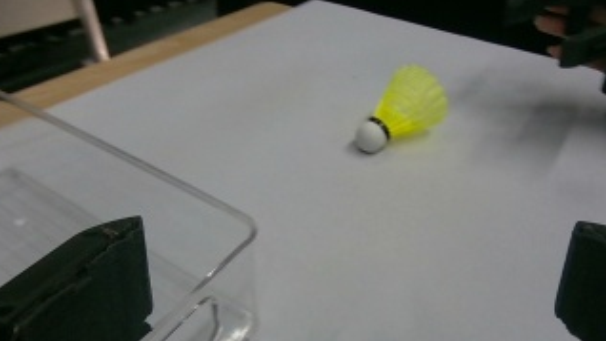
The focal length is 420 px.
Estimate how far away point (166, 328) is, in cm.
14.8
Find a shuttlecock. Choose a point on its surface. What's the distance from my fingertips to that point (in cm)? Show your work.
Where the fingertips would meet: at (349, 246), depth ~ 11.4 cm
Shuttlecock: at (414, 101), depth ~ 36.0 cm
Forward = object depth - fingertip depth = 36.0 - 11.4 = 24.6 cm
Right of the fingertips ~ 7.7 cm
Down from the fingertips ~ -11.0 cm
Total distance = sqrt(forward**2 + right**2 + down**2) = sqrt(24.6**2 + 7.7**2 + (-11.0)**2) = 28.0 cm
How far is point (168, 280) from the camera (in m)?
0.26
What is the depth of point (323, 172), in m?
0.35
